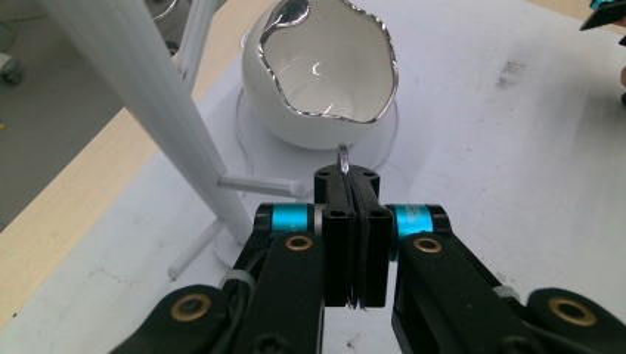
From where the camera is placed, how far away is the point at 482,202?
309 mm

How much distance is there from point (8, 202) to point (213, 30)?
1028 millimetres

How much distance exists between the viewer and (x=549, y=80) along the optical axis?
0.378 m

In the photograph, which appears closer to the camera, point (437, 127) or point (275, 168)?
point (275, 168)

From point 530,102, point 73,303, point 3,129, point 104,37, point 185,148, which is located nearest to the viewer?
point 104,37

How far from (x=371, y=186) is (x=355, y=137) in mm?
172

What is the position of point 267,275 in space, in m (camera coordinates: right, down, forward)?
(-0.009, 0.019, 0.062)

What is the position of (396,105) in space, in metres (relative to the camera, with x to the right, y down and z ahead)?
(0.091, -0.079, 0.351)

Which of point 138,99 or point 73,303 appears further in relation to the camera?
point 73,303

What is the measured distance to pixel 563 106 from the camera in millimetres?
363

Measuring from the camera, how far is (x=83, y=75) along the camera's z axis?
1.170 metres

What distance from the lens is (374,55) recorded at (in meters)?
0.296

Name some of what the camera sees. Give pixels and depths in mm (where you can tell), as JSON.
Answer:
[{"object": "post", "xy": [155, 111], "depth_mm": 101}, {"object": "small silver ring", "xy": [343, 158]}]

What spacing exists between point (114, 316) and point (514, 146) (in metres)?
0.408

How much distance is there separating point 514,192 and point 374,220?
11.72 inches

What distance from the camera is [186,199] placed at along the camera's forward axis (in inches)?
11.72

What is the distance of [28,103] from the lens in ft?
3.662

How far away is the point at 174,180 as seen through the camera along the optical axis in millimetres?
305
